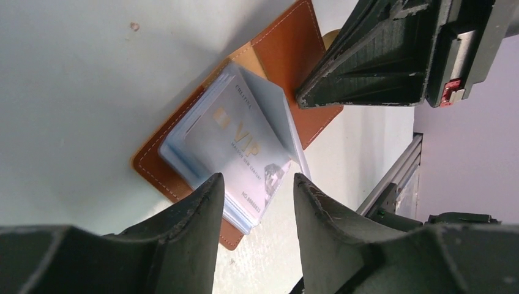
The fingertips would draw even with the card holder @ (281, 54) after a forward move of 0.084 metres.
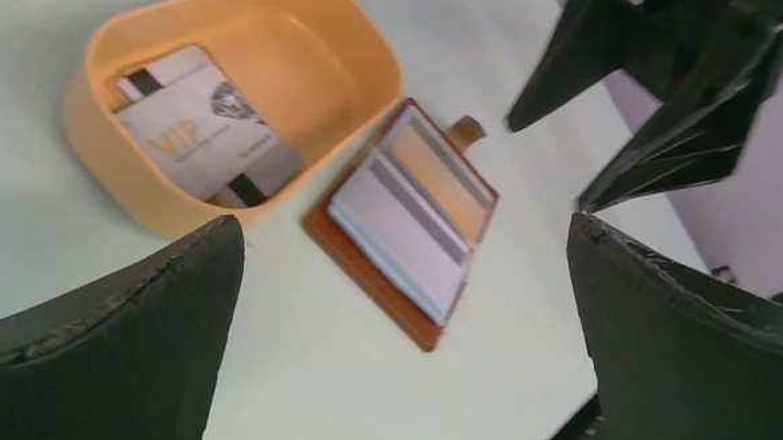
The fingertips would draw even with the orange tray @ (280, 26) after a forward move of 0.213 metres.
